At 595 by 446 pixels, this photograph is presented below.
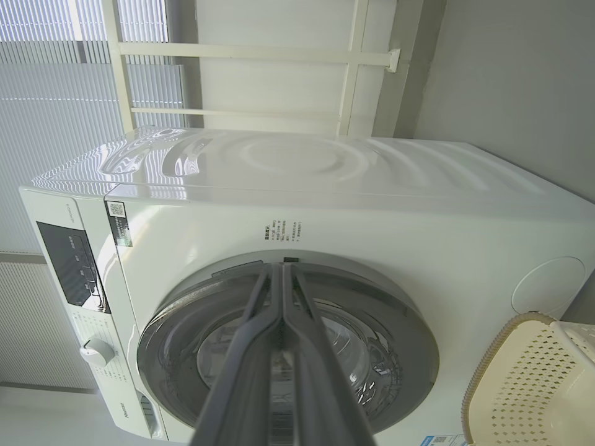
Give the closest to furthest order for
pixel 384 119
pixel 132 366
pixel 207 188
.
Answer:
1. pixel 207 188
2. pixel 132 366
3. pixel 384 119

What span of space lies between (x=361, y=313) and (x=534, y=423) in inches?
14.89

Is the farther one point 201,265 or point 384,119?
point 384,119

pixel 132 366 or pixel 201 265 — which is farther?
pixel 132 366

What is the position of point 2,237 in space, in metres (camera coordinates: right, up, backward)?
(-1.371, -0.069, -1.263)

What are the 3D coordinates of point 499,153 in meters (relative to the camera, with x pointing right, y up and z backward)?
(0.416, 0.144, -0.650)

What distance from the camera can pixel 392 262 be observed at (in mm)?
409

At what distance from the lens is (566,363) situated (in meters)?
0.47

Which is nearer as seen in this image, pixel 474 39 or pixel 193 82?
pixel 474 39

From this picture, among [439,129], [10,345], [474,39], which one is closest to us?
[474,39]

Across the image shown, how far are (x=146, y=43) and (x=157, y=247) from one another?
812mm

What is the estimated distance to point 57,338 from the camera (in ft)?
5.13

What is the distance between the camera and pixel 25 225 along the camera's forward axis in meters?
1.24

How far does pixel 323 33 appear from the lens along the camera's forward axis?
954 millimetres

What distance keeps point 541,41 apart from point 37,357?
251.9cm

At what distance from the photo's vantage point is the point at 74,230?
36.3 centimetres

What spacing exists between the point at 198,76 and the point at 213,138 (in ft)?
1.73

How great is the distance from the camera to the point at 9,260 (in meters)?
1.32

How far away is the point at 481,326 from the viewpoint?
47.7 cm

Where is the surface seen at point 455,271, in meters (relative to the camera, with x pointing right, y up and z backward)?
(0.211, -0.064, -0.420)

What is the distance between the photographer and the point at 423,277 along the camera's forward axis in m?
0.42

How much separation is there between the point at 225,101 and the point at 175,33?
25.4 cm

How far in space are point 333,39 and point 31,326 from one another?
203.6 cm
